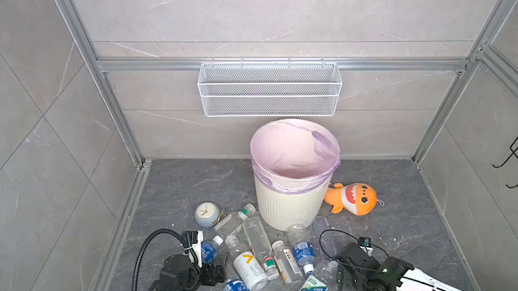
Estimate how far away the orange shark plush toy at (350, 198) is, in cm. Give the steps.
Actual span ≈ 10.7 cm
Edge pixels: (350, 213), (351, 183)
Apparent span = sqrt((351 - 350)^2 + (213 - 183)^2) = 30 px
Focal length ≈ 290 px
Distance from the camera = focal length * actual span / apparent span = 290 * 10.7 / 30 = 103.4 cm
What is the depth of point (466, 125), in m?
0.986
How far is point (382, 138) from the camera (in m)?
1.180
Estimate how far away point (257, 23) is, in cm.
84.7
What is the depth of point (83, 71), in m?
0.901
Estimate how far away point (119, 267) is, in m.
0.936
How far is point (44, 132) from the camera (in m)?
0.744
